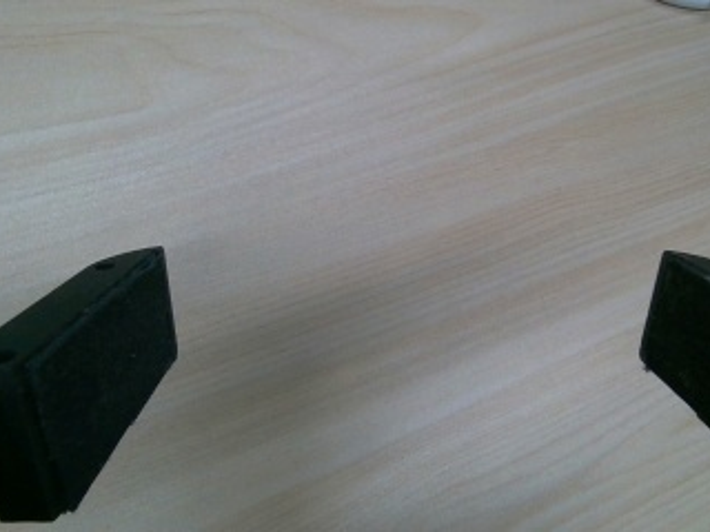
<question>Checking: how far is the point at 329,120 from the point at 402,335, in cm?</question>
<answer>around 7.6 centimeters</answer>
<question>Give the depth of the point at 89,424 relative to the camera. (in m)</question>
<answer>around 0.069 meters</answer>
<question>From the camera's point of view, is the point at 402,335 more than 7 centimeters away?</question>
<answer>yep</answer>
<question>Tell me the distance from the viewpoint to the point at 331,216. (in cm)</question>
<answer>around 15.6 centimeters</answer>
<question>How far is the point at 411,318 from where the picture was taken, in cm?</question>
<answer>around 15.4 centimeters</answer>
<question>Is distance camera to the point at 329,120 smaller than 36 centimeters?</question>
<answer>yep</answer>
